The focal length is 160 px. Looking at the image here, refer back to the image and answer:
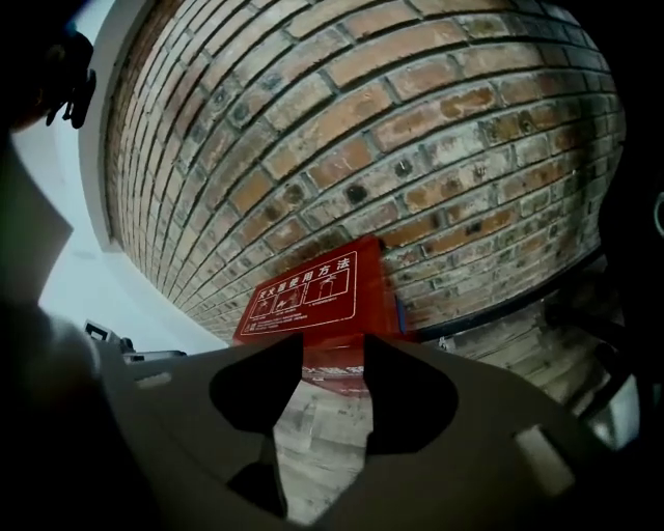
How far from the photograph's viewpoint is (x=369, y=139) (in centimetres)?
19.6

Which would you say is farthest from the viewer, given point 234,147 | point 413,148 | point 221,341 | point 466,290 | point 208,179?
point 221,341

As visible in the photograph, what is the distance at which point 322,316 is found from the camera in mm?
208

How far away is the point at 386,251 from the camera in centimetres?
31.7

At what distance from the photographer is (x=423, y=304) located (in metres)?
0.411

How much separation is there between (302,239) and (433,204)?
263 millimetres

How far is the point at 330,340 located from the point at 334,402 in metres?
0.649

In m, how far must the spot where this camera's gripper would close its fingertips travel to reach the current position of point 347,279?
0.129

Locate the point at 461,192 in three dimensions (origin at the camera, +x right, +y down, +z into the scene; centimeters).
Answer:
(22.1, -12.0, 21.2)

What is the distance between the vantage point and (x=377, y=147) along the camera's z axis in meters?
0.202

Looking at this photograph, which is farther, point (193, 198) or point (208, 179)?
point (193, 198)

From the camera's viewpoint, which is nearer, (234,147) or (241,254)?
(234,147)

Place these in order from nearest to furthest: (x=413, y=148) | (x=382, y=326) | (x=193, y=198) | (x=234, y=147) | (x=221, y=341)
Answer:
1. (x=382, y=326)
2. (x=413, y=148)
3. (x=234, y=147)
4. (x=193, y=198)
5. (x=221, y=341)

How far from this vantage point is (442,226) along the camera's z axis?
26.0 centimetres

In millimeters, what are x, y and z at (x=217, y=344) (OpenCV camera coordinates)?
(-1027, 735, 1110)

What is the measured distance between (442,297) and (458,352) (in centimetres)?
28.9

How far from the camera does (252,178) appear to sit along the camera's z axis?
260 mm

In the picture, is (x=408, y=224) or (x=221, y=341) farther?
(x=221, y=341)

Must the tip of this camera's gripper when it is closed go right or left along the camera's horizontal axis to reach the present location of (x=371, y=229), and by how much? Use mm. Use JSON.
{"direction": "right", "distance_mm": 81}

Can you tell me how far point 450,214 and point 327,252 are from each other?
249 millimetres

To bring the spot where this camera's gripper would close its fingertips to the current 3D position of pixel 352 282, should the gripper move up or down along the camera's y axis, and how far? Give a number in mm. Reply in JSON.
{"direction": "up", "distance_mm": 24}

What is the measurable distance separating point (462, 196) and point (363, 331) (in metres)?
0.276

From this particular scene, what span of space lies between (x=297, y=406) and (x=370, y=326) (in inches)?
31.75

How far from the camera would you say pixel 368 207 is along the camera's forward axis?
265 millimetres

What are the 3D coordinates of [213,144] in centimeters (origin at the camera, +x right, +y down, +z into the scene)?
(-23.6, -23.2, 21.9)

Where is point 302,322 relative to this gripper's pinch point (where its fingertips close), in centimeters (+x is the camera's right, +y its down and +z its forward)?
(-3.9, 3.7, 11.7)

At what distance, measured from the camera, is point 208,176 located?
26.4cm
